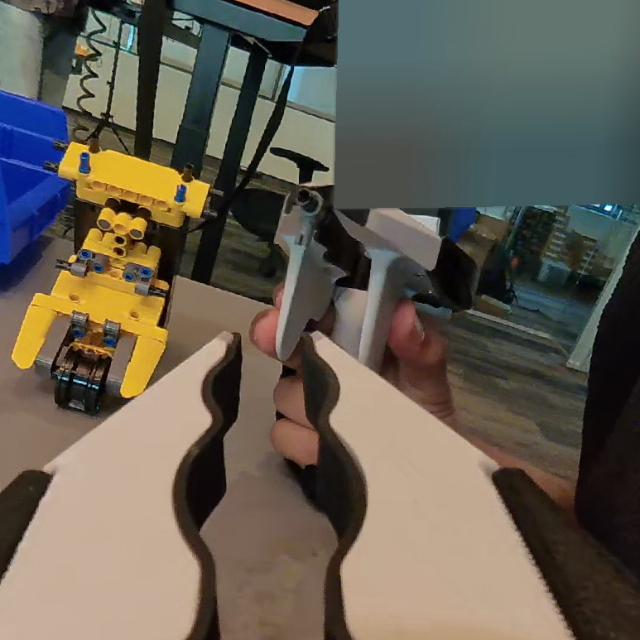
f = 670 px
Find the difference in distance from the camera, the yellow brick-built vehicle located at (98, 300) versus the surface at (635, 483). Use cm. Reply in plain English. In this image, the yellow brick-built vehicle located at (98, 300) is behind the surface at (635, 483) by roughly 8.1 cm.
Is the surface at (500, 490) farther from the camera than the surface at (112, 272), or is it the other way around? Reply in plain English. Between the surface at (500, 490) and the surface at (112, 272), the one lying at greater depth is the surface at (112, 272).
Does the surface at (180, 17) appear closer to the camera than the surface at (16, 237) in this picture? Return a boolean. false
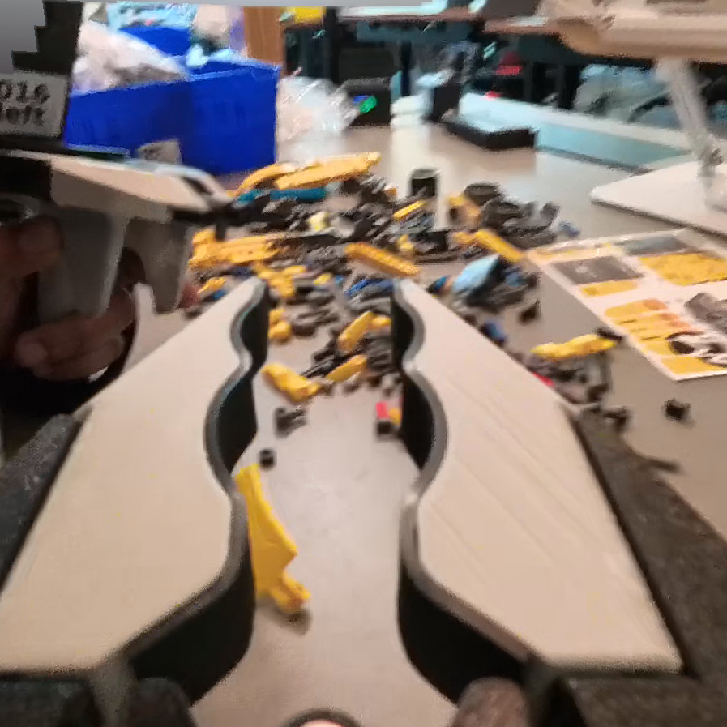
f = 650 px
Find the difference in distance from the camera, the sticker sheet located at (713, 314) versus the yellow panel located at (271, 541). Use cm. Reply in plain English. In this image, the sticker sheet located at (713, 314) is behind the yellow panel located at (271, 541) by roughly 16.4 cm.
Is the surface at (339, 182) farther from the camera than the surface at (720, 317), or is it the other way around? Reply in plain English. Between the surface at (339, 182) and the surface at (720, 317), the one lying at greater depth is the surface at (339, 182).
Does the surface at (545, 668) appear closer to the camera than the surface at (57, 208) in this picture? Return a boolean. true
